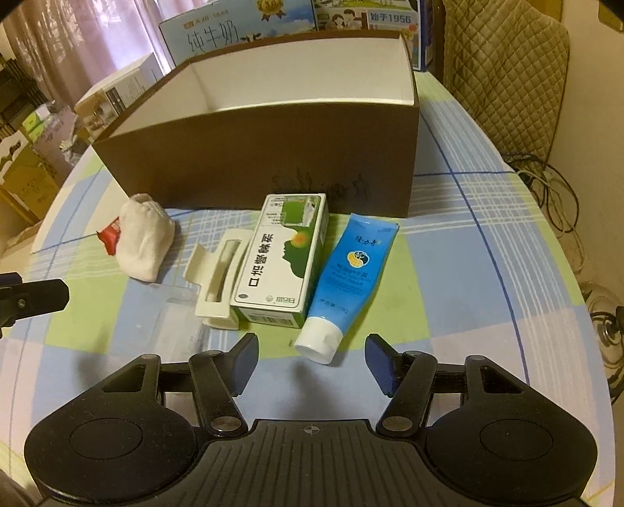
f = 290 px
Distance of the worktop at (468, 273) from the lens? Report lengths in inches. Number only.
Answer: 8.6
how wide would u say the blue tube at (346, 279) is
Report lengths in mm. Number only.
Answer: 41
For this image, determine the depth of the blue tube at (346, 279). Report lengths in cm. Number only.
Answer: 22.1
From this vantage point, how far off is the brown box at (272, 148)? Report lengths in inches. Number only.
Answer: 8.6
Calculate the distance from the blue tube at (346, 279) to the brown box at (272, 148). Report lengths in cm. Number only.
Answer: 12.0
